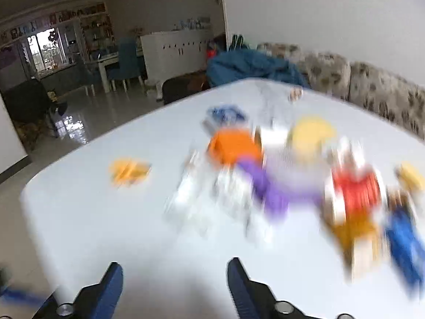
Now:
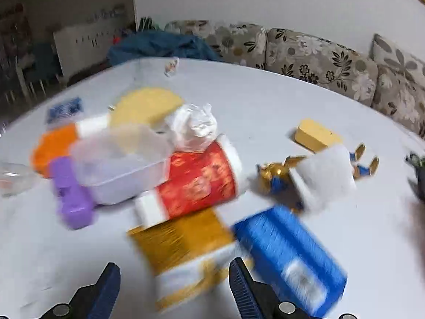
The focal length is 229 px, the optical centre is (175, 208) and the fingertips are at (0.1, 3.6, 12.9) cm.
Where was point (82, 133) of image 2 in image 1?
[262, 141]
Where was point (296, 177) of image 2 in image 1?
[411, 204]
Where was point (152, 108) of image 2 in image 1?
[320, 134]
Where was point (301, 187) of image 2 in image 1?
[413, 211]
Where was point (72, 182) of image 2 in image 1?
[272, 182]
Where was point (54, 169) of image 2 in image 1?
[248, 166]
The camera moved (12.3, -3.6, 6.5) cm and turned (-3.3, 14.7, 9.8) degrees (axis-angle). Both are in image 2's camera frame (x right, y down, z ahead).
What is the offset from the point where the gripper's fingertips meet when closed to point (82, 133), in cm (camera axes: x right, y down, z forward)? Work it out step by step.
In image 1: (262, 141)
Lens distortion: too large to triangulate
Depth by eye: about 22.0 cm
Right of the camera: about -10.0 cm
Down from the camera: about -8.1 cm
From the fingertips = (right, down, depth) - fingertips = (-10.0, -8.1, 22.0) - (0.1, 3.6, 12.9) = (-10.1, -11.7, 9.1) cm
If I closed now, would that point be between the fingertips? no
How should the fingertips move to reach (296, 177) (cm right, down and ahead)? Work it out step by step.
In image 1: (411, 204)
Lens distortion: too large to triangulate
Depth by eye: about 14.8 cm
Right of the camera: about 8.7 cm
Down from the camera: about -2.3 cm
From the fingertips = (right, down, depth) - fingertips = (8.7, -2.3, 14.8) - (0.1, 3.6, 12.9) = (8.6, -5.9, 1.9) cm
If I closed now, would that point be between the fingertips? no
